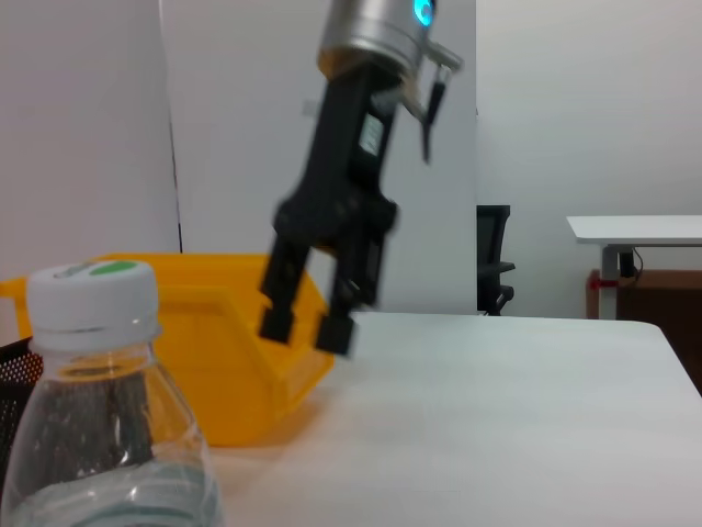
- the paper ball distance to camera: Not visible
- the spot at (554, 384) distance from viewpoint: 22 in
